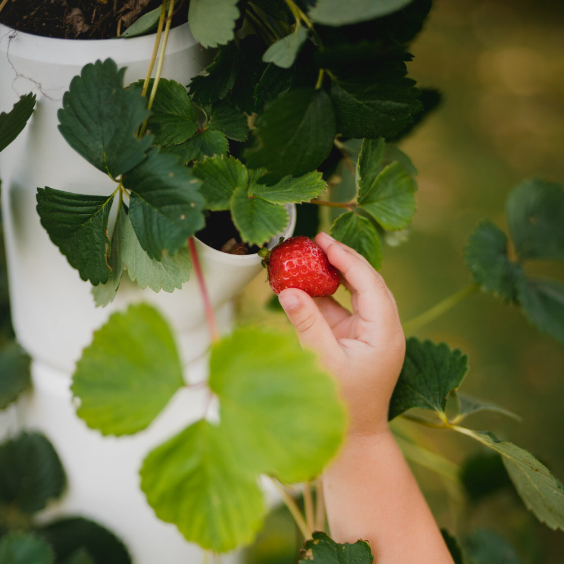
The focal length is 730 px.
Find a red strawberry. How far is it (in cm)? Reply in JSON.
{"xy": [302, 268], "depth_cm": 29.4}
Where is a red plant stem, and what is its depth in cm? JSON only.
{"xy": [203, 292], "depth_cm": 27.4}
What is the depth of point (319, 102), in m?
0.27
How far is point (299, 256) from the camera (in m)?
0.29
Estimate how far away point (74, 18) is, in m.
0.29
